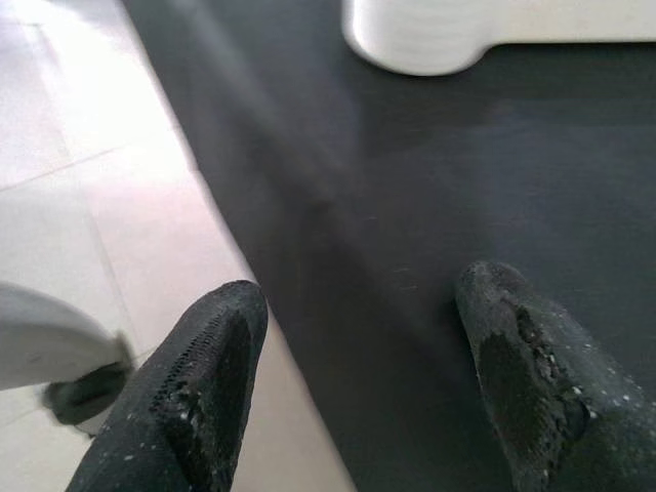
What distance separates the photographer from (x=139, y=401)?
2.48 inches

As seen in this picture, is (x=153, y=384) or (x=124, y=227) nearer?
(x=153, y=384)

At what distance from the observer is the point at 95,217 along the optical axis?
926 millimetres

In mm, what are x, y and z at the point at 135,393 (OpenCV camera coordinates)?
(-30, 24, 65)

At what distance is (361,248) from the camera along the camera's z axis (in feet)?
0.413

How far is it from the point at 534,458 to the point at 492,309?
1.03 inches

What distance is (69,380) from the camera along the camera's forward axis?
0.427m

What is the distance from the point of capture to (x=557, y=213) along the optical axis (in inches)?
4.87

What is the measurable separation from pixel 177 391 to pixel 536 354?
2.25 inches

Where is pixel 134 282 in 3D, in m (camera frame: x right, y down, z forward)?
(-0.398, 0.084, 0.860)

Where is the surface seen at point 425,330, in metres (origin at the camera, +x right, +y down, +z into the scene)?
(0.025, 0.022, 0.104)

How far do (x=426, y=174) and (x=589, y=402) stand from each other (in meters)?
0.088

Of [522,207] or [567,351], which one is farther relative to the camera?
[522,207]

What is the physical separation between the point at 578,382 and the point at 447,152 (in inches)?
3.70

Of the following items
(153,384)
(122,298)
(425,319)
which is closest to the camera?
(153,384)

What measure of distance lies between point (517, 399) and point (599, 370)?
0.046 ft

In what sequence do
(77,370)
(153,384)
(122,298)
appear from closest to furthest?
(153,384) → (77,370) → (122,298)

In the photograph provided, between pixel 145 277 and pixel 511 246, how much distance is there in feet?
2.849

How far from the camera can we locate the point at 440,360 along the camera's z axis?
0.318ft

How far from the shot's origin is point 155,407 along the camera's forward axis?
0.061m

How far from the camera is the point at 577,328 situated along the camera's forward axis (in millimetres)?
70

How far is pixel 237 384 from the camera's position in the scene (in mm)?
78
